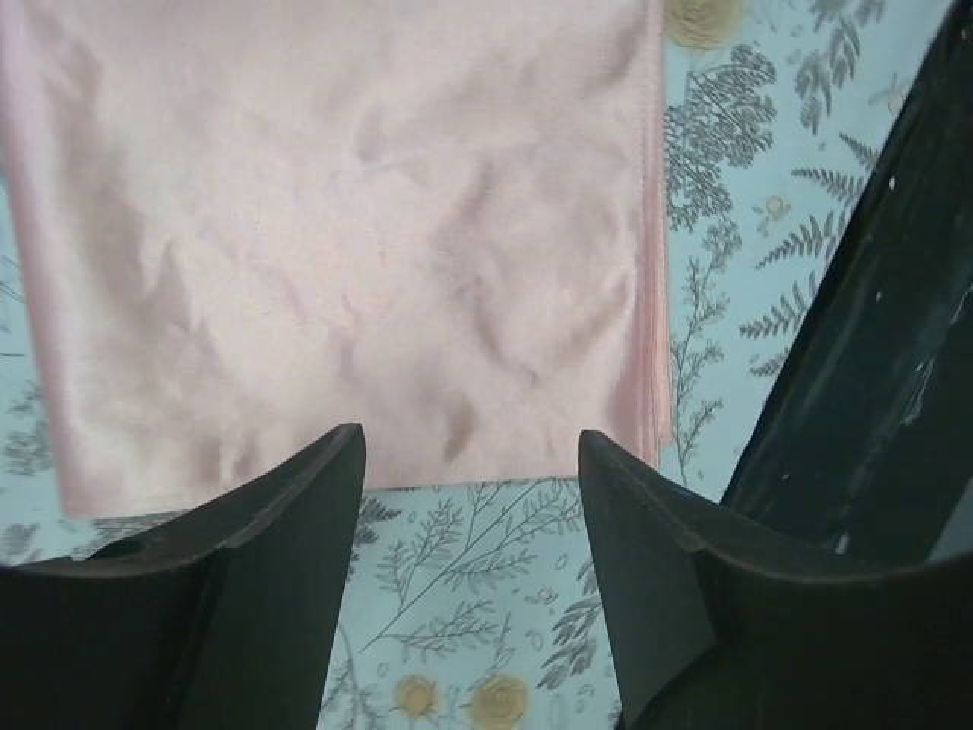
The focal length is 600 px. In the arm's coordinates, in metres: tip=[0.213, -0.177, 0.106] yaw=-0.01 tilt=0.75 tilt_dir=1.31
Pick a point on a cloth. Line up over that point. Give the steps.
Cloth: pixel (301, 216)
Where the gripper would land: (419, 380)
Offset right in the image ≈ -0.044 m
Offset up in the image ≈ 0.063 m
Image right, in the arm's axes = (cos(yaw), sin(yaw)) = (cos(-0.01), sin(-0.01)) = (1.000, -0.010)
Image up, in the arm's axes = (-sin(yaw), cos(yaw)) = (0.010, 1.000)
Move = offset right * image right + offset up * image up = -0.044 * (1.000, -0.010) + 0.063 * (0.010, 1.000) = (-0.043, 0.063) m
Goal = tip + move = (0.213, -0.177) + (-0.043, 0.063) = (0.170, -0.114) m
Length of the move = sqrt((-0.043)^2 + 0.063^2) = 0.076 m
Lined up before moving (within 0.02 m)? 0.076 >= 0.02, so no
